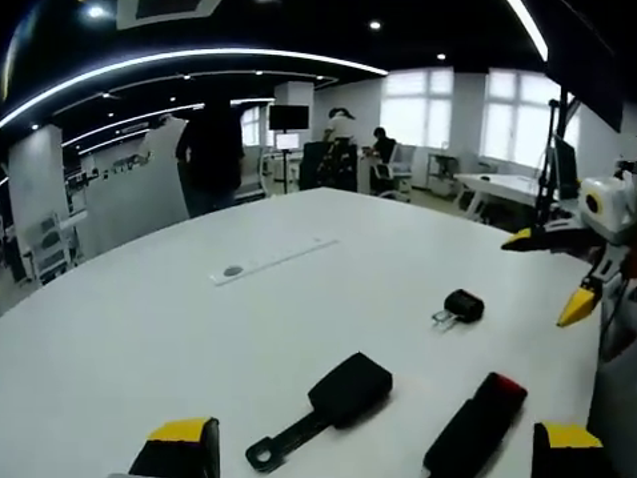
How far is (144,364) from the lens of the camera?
0.304m

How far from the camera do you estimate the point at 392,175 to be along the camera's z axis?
176.57 inches

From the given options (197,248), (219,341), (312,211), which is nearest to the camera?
(219,341)

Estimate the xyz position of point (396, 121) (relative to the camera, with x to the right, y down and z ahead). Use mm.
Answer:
(1431, -2391, 5150)

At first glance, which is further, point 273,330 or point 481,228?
point 481,228

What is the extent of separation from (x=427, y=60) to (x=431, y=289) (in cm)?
548.0

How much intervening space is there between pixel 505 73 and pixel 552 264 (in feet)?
15.389

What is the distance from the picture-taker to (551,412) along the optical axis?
0.177m

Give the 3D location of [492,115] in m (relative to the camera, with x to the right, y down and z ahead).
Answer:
(2.691, -2.205, 3.707)

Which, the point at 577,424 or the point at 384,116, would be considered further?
the point at 384,116

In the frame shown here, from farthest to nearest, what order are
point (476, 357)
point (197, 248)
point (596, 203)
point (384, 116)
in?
1. point (384, 116)
2. point (197, 248)
3. point (476, 357)
4. point (596, 203)

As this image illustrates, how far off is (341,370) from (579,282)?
0.558m

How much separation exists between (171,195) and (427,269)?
1.106 meters

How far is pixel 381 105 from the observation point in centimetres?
533.5

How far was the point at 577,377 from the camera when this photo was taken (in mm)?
205

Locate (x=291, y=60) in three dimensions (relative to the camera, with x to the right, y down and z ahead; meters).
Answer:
(-0.693, -3.511, 4.733)

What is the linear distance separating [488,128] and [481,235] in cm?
432.4

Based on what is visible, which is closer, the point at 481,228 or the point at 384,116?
the point at 481,228

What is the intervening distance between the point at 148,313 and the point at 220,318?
153 millimetres

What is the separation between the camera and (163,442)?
0.066 meters

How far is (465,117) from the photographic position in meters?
4.061

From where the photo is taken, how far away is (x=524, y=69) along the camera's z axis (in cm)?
306.7

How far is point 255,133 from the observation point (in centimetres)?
616.2
